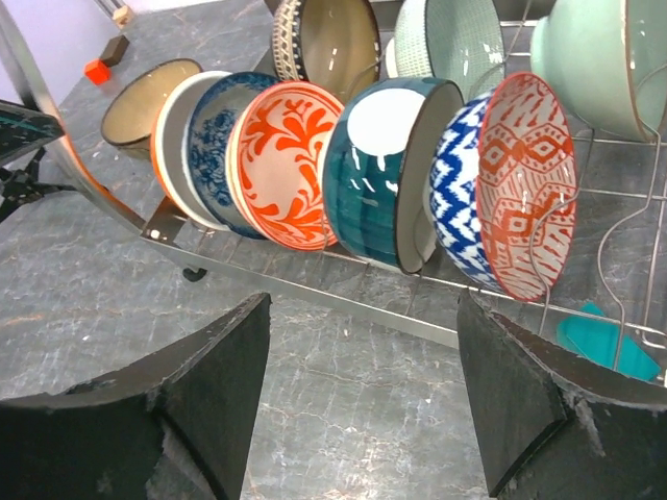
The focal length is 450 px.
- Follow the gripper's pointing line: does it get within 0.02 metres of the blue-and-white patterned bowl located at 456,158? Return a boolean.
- false
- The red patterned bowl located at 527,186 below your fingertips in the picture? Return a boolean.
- False.
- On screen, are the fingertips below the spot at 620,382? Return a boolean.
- False.
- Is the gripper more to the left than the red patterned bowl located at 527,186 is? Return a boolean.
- true
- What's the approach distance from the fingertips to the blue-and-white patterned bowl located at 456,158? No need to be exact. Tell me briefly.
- About 0.08 metres along the axis.
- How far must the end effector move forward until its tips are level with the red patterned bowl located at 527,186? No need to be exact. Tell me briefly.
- The red patterned bowl located at 527,186 is 0.12 metres ahead.
